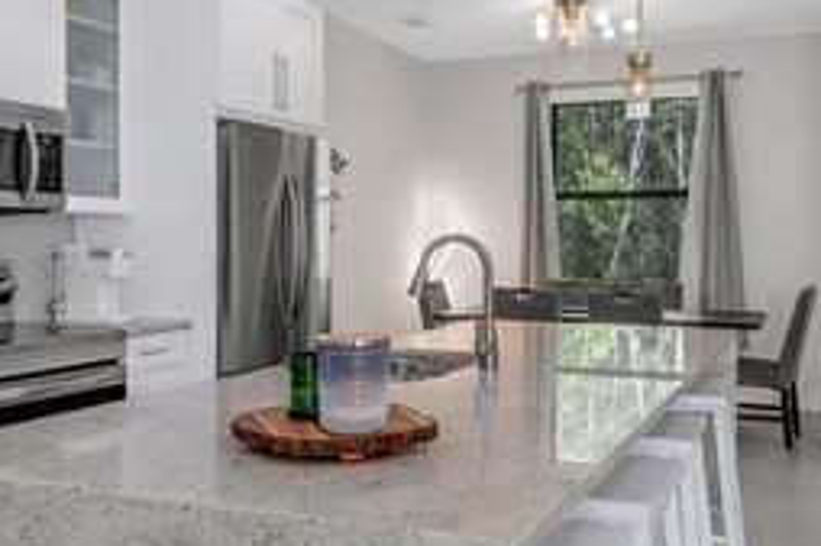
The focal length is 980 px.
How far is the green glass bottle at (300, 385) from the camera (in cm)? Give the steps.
Opposite edges: (301, 349), (301, 420)
Real span ≈ 12.4 cm
Apparent span = 420 - 349 = 71 px
Distance = focal length · real span / apparent span = 980 · 12.4 / 71 = 171.2 cm
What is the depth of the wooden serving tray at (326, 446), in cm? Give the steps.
Opposite edges: (231, 434), (438, 429)
Real span ≈ 32.7 cm
Apparent span = √((438 - 231)² + (434 - 429)²) = 207 px
Distance = focal length · real span / apparent span = 980 · 32.7 / 207 = 154.8 cm
